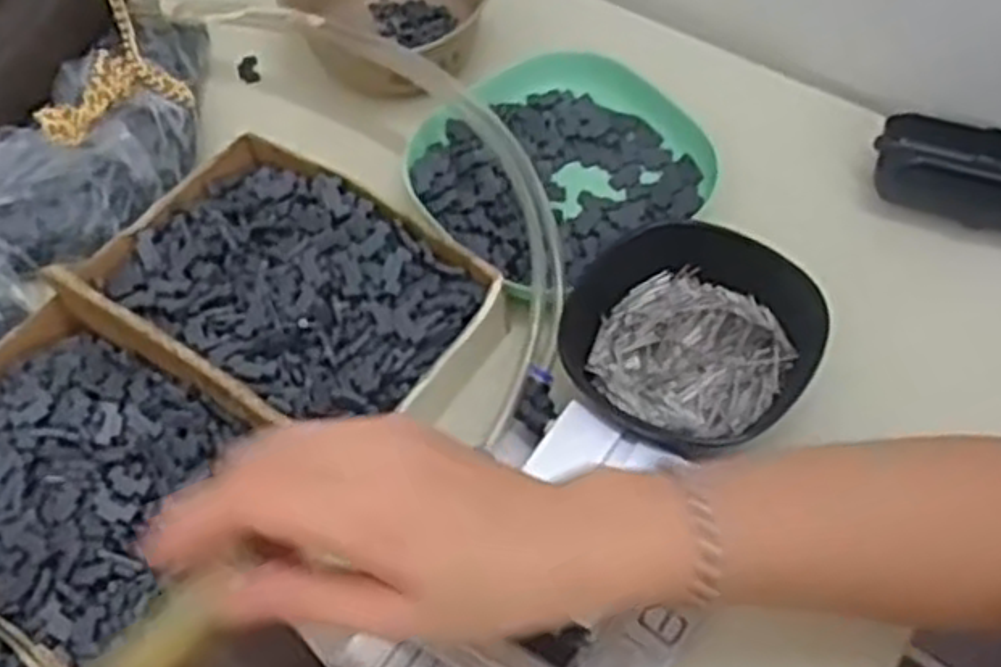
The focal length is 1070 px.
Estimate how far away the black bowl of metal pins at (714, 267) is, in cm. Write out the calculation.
Endpoints: (557, 335), (829, 335)
Actual size ≈ 12.4 cm
Size in the image = 829 − 557 = 272 px
Distance from the camera = focal length × actual size ÷ size in the image = 1070 × 12.4 ÷ 272 = 48.8 cm
